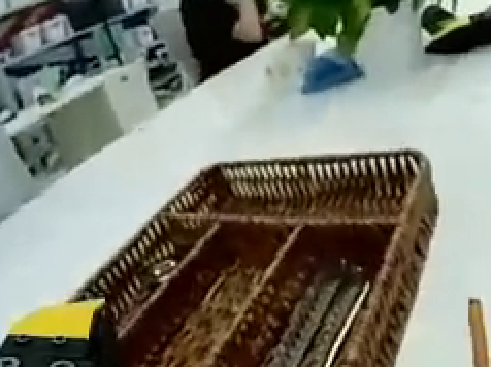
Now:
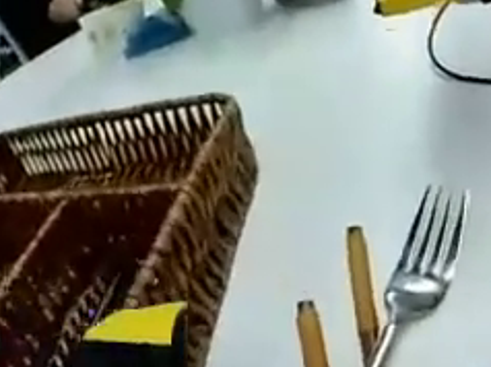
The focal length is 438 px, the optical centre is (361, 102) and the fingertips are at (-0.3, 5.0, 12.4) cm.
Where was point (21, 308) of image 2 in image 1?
[271, 300]
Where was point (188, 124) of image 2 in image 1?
[387, 171]
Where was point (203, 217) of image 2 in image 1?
[409, 241]
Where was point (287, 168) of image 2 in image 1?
[460, 202]
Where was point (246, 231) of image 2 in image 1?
[431, 250]
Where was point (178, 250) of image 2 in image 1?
[397, 263]
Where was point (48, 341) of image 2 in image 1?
[283, 321]
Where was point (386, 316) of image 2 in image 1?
out of view
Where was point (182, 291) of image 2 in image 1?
[397, 288]
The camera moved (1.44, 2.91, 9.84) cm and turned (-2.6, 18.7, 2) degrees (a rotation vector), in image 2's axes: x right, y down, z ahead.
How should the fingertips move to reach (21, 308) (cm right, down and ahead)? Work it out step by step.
In image 1: (271, 300)
Lens distortion: too large to triangulate
Depth ≈ 13.7 cm
Right of the camera ≈ -15.4 cm
Down from the camera ≈ 9.3 cm
From the fingertips = (right, down, depth) - fingertips = (-15.4, 9.3, 13.7) - (-0.3, 5.0, 12.4) = (-15.1, 4.3, 1.3) cm
Between the fingers? no
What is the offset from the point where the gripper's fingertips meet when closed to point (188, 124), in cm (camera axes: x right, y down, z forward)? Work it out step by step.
In image 1: (387, 171)
Lens distortion: too large to triangulate
Depth ≈ 27.6 cm
Right of the camera ≈ -11.5 cm
Down from the camera ≈ 1.5 cm
From the fingertips = (right, down, depth) - fingertips = (-11.5, 1.5, 27.6) - (-0.3, 5.0, 12.4) = (-11.2, -3.5, 15.2) cm
Between the fingers? no
